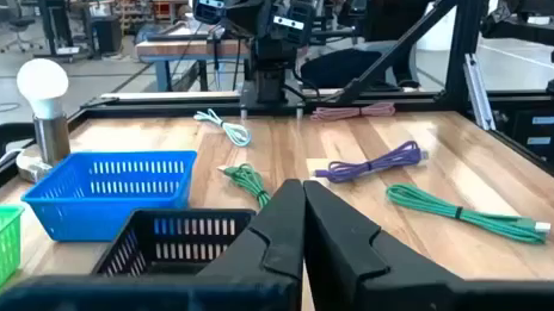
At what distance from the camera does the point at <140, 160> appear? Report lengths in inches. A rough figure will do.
Close to 18 inches.
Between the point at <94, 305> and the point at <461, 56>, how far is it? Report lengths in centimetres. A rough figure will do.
Best guess: 82 centimetres.
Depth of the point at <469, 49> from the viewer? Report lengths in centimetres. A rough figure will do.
It's 73 centimetres away.
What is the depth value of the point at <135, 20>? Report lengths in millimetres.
4451 millimetres, roughly.
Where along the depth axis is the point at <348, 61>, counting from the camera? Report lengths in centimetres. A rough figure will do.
It's 188 centimetres away.
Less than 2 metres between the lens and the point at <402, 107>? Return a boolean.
True
